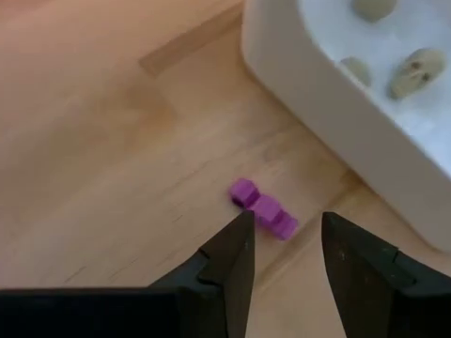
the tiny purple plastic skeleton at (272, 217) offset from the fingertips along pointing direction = 2.2 cm.
